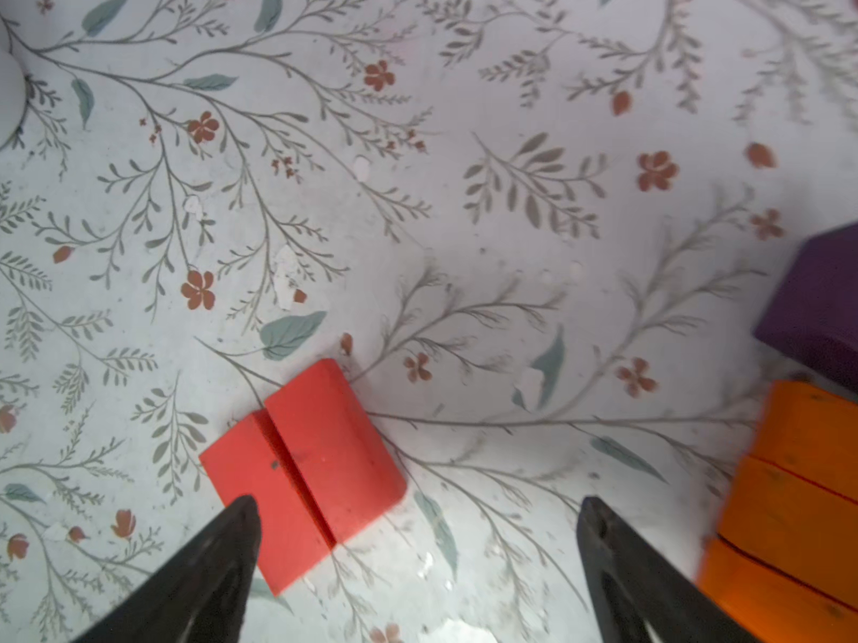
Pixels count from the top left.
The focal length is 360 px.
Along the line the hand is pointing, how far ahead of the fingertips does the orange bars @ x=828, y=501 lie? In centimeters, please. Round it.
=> Approximately 2 cm
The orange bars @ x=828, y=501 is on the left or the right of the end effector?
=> Right
